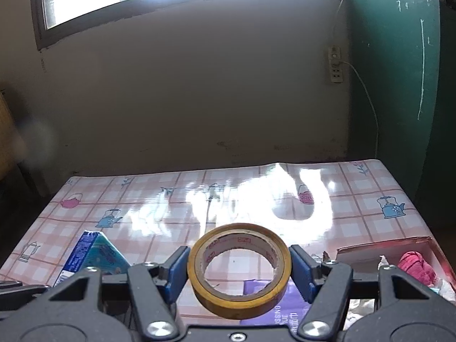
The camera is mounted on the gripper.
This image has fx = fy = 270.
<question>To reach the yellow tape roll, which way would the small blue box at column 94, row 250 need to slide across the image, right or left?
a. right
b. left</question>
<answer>a</answer>
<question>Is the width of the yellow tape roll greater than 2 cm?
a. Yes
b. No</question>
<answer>a</answer>
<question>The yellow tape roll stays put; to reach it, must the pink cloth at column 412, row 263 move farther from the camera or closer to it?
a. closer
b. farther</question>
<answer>a</answer>
